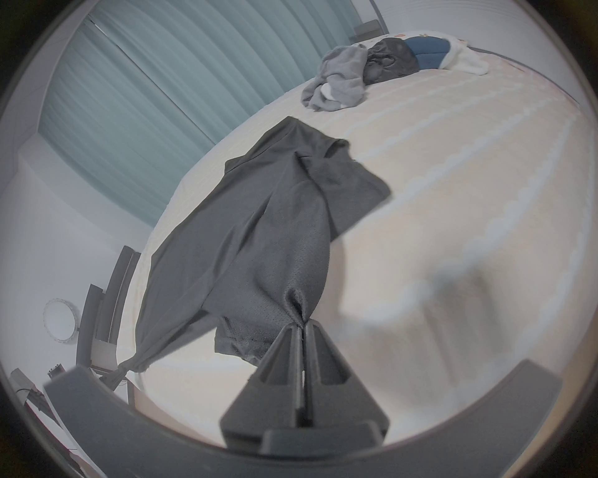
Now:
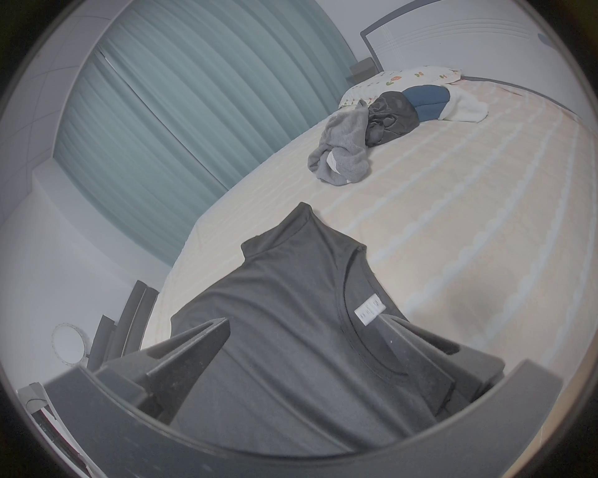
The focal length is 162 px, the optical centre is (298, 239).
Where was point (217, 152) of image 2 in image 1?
[208, 105]
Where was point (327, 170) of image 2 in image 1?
[321, 98]
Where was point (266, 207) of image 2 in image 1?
[254, 142]
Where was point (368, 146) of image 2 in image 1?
[365, 81]
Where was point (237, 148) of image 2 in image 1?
[229, 101]
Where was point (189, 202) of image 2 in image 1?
[177, 159]
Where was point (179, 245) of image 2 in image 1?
[166, 205]
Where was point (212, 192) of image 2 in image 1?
[200, 147]
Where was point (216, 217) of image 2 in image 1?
[203, 167]
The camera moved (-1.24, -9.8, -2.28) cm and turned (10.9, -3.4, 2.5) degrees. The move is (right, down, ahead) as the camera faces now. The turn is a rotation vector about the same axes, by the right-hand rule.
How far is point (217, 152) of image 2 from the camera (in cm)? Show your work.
Same point in image 1: (208, 105)
Lens distortion: too large to triangulate
Depth by eye ≈ 127.6 cm
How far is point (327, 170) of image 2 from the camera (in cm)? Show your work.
Same point in image 1: (321, 98)
Lens distortion: too large to triangulate
Depth by eye ≈ 37.0 cm
